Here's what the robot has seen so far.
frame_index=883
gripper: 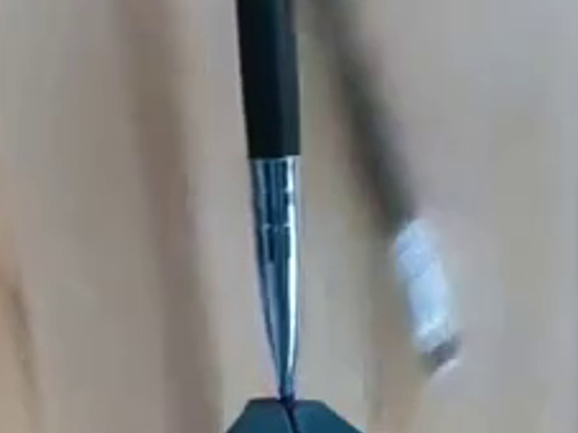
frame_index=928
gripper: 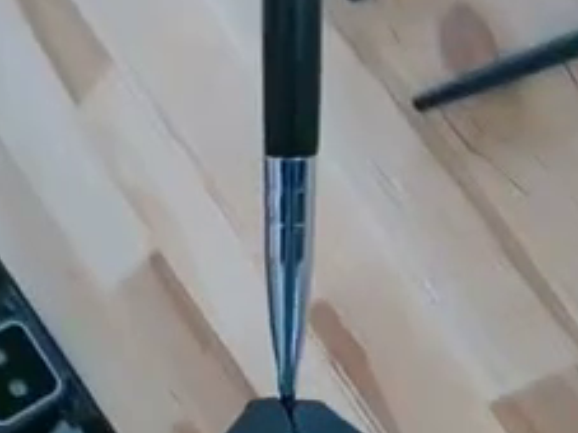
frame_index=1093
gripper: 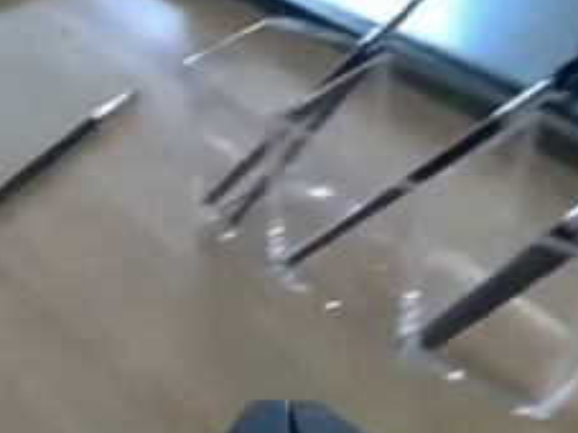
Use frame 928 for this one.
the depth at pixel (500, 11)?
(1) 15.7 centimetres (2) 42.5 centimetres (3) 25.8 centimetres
(3) 25.8 centimetres
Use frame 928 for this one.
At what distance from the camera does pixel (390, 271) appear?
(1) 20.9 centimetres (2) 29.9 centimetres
(2) 29.9 centimetres
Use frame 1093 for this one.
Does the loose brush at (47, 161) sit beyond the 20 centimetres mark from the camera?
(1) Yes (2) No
(1) Yes
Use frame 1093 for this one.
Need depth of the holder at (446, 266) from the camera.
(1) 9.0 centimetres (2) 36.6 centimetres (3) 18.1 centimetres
(2) 36.6 centimetres
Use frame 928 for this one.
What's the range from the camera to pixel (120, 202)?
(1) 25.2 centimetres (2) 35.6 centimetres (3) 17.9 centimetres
(2) 35.6 centimetres
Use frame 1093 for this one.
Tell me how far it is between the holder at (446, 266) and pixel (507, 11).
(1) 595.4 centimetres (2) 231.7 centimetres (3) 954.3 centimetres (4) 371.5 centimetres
(2) 231.7 centimetres
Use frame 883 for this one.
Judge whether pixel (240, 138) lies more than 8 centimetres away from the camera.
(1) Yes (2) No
(1) Yes
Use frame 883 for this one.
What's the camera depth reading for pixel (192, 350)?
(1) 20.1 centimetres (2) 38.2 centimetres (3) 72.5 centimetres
(1) 20.1 centimetres
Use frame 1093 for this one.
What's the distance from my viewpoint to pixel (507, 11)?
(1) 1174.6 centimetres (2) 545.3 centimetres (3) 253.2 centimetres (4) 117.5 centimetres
(3) 253.2 centimetres
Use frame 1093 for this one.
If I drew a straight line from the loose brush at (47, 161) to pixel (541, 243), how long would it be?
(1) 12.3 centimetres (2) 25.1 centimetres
(2) 25.1 centimetres
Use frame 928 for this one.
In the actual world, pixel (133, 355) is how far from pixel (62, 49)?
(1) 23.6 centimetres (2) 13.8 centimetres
(2) 13.8 centimetres
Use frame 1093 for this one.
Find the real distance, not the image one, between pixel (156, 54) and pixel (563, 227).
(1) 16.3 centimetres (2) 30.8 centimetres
(2) 30.8 centimetres
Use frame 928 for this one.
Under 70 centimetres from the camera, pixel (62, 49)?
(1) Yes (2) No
(1) Yes
